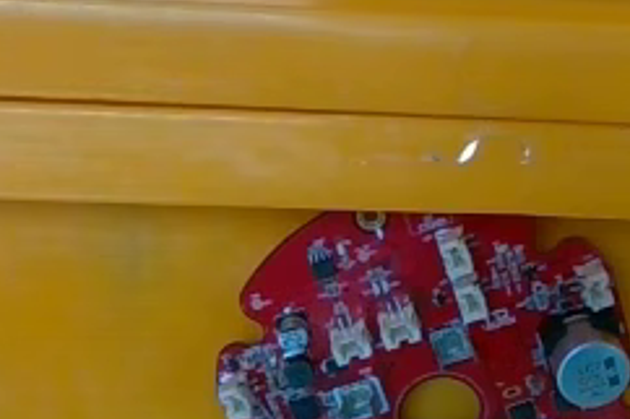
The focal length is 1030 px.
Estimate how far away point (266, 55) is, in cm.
15.4
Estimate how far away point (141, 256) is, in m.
0.226
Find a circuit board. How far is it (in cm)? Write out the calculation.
Location: (344, 326)
Edge pixels: (219, 374), (625, 385)
Size in pixels = sqrt((625 - 219)^2 + (385 - 374)^2) = 406 px
Real size: about 8.8 cm
Depth = focal length * real size / size in pixels = 1030 * 8.8 / 406 = 22.3 cm
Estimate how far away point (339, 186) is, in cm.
16.1
